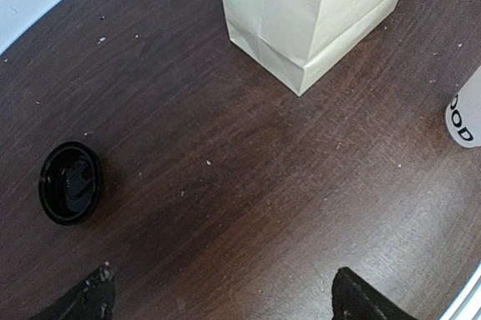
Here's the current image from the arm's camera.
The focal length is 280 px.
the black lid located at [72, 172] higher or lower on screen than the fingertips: Higher
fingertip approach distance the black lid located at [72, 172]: 18 cm
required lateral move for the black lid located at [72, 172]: Left
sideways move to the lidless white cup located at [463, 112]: 25 cm right
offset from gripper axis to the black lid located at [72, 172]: 17 cm left, 6 cm down
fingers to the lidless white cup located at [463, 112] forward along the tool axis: 15 cm
